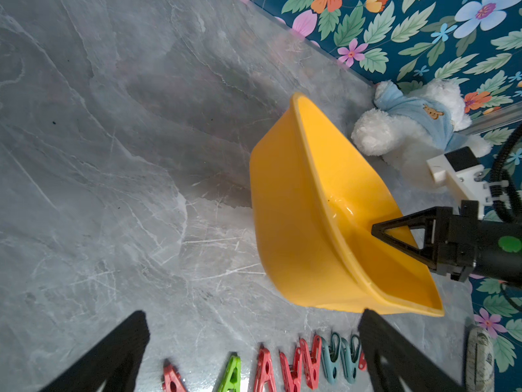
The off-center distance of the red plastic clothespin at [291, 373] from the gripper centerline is 4.1 cm right.
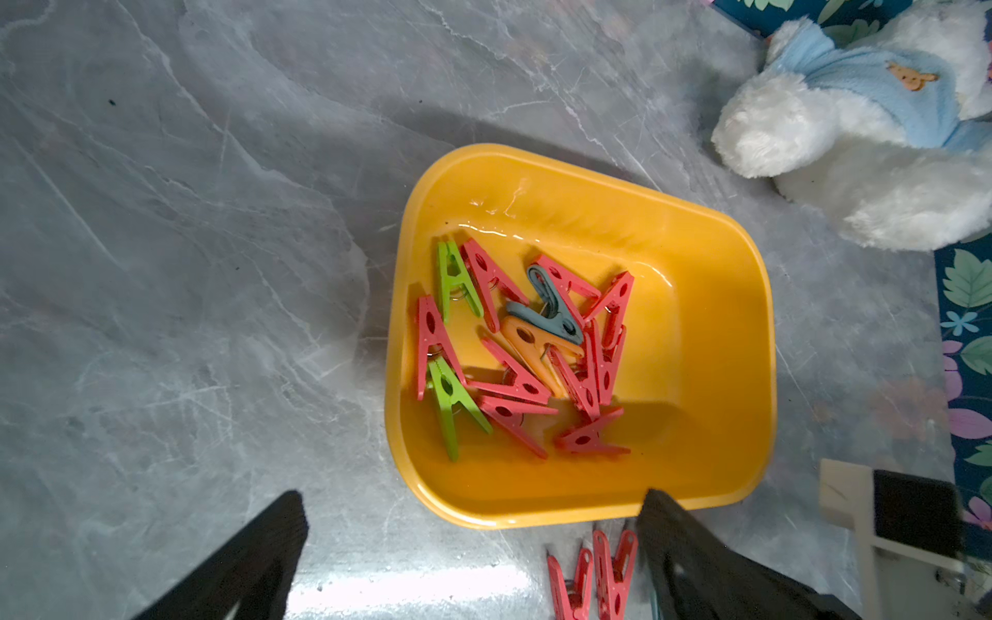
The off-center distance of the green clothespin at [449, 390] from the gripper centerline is 1.8 cm left.
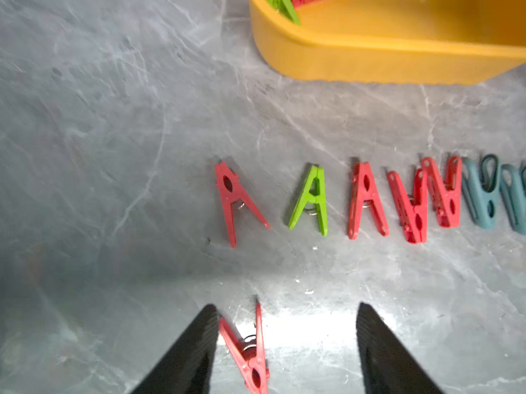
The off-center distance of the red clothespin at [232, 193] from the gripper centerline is 4.1 cm left.
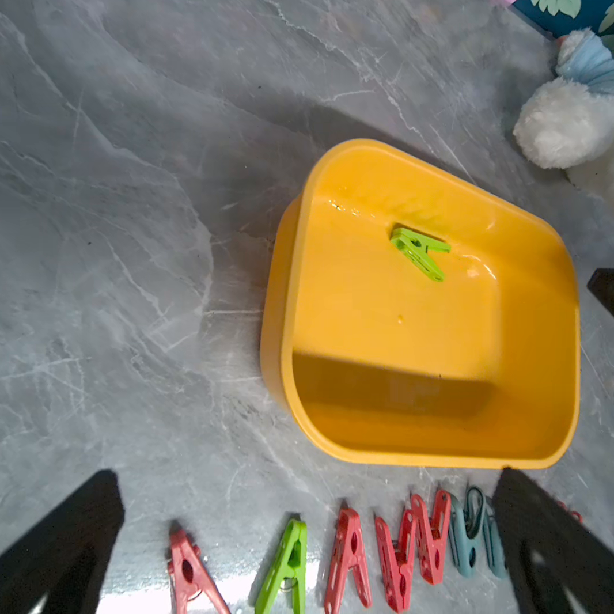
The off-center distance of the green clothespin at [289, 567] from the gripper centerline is 1.6 cm left.
